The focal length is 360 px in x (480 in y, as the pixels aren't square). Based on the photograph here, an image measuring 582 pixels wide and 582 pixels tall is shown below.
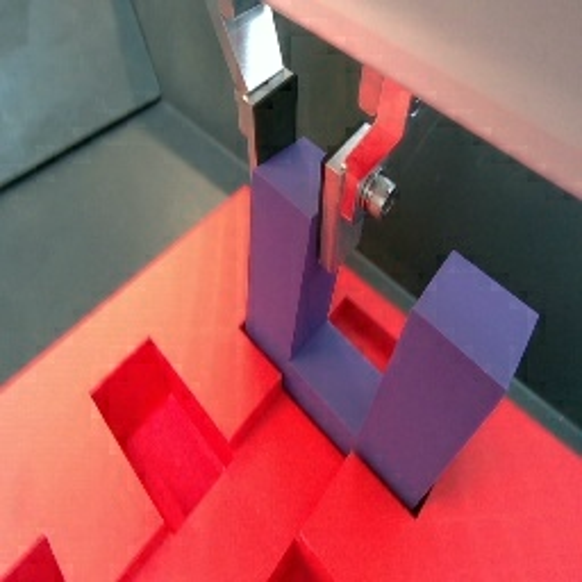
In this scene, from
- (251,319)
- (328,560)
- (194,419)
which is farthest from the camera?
(194,419)

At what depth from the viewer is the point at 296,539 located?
0.465 ft

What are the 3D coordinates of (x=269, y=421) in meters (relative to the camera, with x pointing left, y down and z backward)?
(0.007, 0.047, -0.169)

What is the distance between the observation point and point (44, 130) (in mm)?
342

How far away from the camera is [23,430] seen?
15.7 cm

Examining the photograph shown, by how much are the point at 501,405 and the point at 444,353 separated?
0.080 metres

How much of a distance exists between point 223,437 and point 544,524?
13.1 centimetres

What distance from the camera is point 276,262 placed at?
0.150 m

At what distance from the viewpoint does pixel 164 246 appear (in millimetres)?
289

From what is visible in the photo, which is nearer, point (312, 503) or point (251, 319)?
point (312, 503)

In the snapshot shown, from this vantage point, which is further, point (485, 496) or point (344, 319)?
point (344, 319)

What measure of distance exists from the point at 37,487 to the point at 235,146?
265 mm

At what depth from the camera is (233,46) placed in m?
0.120

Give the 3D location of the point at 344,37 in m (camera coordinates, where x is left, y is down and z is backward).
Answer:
(-0.013, -0.042, -0.078)

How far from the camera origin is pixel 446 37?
0.209 ft

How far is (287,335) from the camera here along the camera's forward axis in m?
0.166

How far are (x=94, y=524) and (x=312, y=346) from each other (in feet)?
0.355

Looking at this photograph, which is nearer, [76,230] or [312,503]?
[312,503]

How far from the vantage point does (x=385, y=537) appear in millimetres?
135

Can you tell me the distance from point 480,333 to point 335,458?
81mm

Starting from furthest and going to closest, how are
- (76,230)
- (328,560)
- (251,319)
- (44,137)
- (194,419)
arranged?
(44,137) → (76,230) → (194,419) → (251,319) → (328,560)

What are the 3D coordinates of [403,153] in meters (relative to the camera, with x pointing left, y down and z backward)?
(-0.081, -0.070, -0.240)
